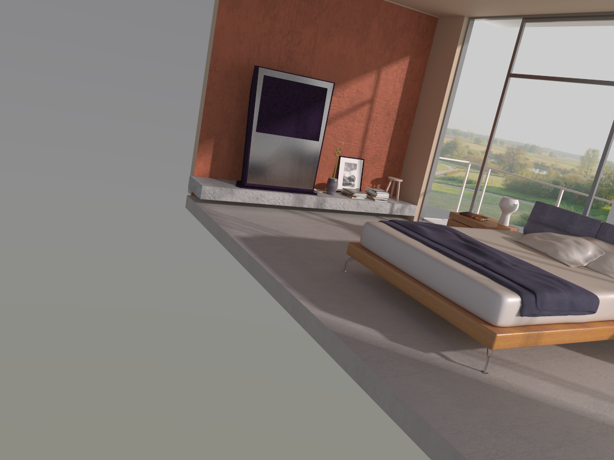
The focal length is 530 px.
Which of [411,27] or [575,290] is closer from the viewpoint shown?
[575,290]

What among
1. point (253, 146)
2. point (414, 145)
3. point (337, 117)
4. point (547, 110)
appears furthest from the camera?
point (547, 110)

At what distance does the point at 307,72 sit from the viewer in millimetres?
7540

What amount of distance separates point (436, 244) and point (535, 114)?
69.9ft

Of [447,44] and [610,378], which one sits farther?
[447,44]

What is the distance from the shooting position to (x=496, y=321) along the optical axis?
148 inches

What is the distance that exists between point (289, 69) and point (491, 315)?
192 inches

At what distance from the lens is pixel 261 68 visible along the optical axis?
6.81 metres

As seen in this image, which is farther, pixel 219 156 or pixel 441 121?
pixel 441 121

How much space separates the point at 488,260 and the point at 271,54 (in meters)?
4.33

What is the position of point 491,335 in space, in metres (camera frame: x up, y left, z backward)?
(-0.73, -1.29, -3.70)

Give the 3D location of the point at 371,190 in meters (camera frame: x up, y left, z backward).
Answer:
(0.62, -1.00, -8.21)

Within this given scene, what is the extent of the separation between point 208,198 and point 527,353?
421 cm

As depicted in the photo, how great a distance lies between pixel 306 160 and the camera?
744cm

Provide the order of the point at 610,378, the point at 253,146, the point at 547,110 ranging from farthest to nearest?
the point at 547,110 → the point at 253,146 → the point at 610,378

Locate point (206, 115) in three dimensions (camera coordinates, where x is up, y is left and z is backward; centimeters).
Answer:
(153, 134, -707)

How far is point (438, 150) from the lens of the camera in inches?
327

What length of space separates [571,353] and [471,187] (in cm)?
2108

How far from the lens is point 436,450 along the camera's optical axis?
9.63 ft

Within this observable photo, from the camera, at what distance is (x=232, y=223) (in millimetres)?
6310

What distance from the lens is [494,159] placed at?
24.1 meters

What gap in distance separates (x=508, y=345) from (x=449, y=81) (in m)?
5.27

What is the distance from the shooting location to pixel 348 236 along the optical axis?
6.77 metres
